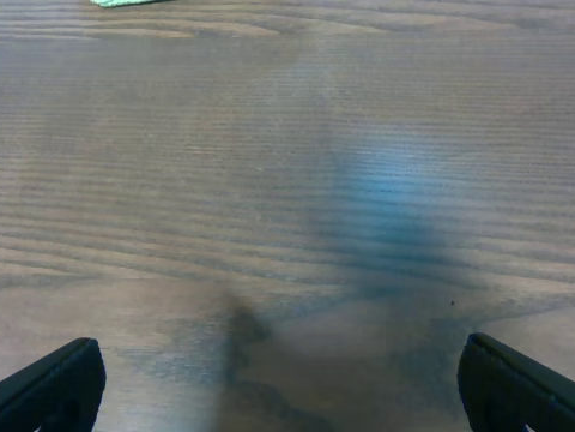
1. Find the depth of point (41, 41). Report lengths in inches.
11.2 in or so.
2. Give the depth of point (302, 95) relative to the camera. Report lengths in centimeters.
It's 24.4 cm away.
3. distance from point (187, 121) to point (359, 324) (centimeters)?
About 15.6 cm, straight-line.
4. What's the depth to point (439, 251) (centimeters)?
I'd say 19.3 cm.
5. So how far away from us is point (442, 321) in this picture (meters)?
0.177 m or so.
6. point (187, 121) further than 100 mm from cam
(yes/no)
yes
